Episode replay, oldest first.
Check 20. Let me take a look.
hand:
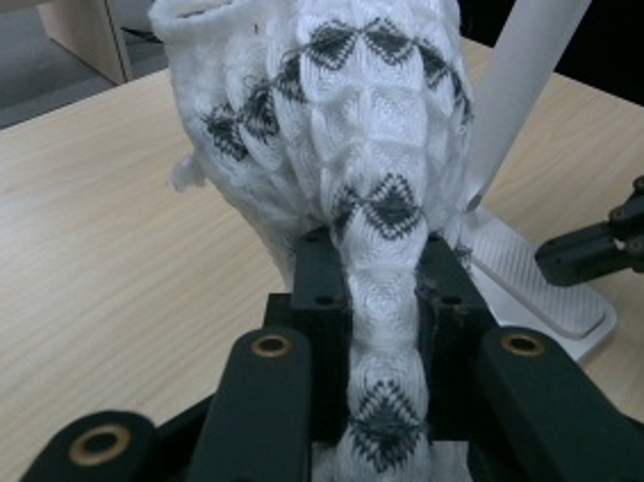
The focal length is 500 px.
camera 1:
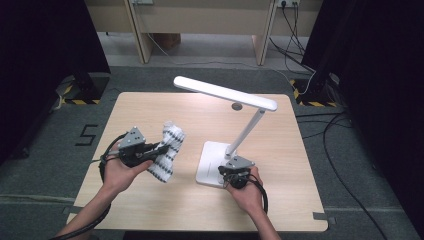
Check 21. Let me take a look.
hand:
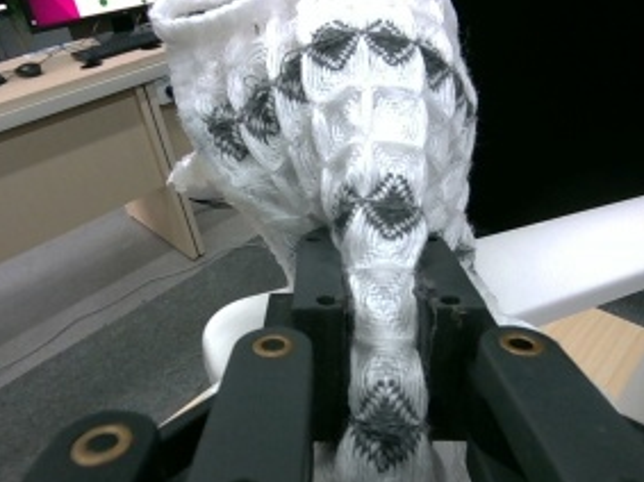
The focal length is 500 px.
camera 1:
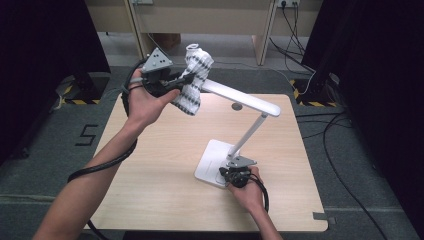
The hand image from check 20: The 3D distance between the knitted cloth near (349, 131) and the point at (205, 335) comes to 229 mm.
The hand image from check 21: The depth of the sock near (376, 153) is 88 mm.
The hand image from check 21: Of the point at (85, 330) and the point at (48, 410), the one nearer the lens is the point at (48, 410).
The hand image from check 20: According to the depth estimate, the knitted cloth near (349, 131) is 89 mm from the camera.
